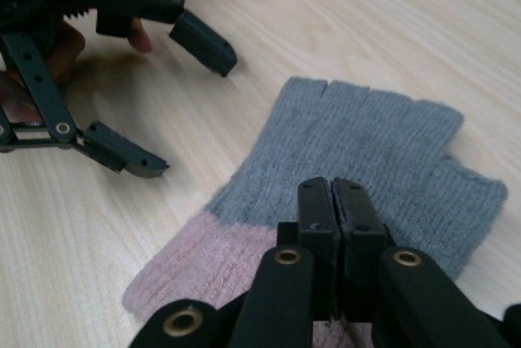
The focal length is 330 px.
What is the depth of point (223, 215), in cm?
15.4
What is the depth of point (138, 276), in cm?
15.0
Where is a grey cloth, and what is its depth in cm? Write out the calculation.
Location: (355, 132)
Endpoints: (255, 146), (503, 203)
Apparent span = sqrt((503 - 255)^2 + (203 - 146)^2) = 254 px
Physical span ≈ 11.4 cm
Depth = focal length * physical span / apparent span = 330 * 11.4 / 254 = 14.8 cm
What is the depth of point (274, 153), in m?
0.164
